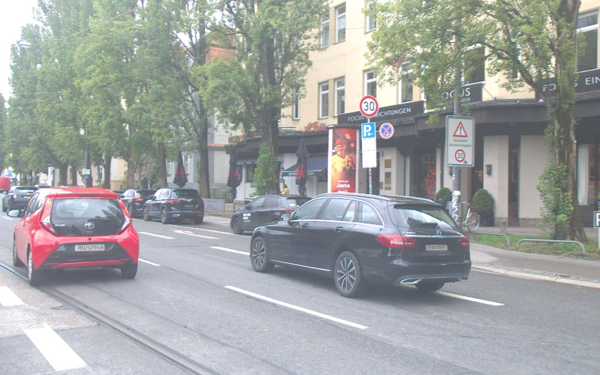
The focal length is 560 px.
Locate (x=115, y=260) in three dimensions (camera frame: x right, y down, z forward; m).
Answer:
(-2.79, 1.06, 8.65)

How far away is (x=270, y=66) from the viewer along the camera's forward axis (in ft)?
95.5

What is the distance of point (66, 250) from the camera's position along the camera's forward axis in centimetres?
827

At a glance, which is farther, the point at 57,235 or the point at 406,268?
the point at 57,235

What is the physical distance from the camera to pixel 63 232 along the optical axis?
847cm

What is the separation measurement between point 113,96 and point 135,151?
8270 millimetres

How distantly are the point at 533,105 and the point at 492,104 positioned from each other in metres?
1.60

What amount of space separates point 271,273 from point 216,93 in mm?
17124

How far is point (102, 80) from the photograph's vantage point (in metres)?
41.4

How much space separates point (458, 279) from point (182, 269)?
5.46 meters

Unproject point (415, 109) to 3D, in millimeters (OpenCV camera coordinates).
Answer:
(5626, -3638, 27307)

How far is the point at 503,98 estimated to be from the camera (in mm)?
22699

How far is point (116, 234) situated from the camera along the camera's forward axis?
28.5 feet

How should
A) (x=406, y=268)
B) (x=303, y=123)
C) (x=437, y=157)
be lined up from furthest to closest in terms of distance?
(x=303, y=123) → (x=437, y=157) → (x=406, y=268)

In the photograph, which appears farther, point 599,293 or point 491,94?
point 491,94

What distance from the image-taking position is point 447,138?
18181mm

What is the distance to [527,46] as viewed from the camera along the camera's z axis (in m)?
15.7

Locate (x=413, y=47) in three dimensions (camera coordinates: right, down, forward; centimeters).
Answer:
(292, -345, 1443)

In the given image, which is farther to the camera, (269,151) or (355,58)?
(355,58)

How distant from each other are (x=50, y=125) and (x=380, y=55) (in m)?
57.6

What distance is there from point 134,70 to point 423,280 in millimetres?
39882

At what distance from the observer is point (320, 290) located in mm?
8822

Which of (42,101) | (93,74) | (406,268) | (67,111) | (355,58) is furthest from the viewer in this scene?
(42,101)
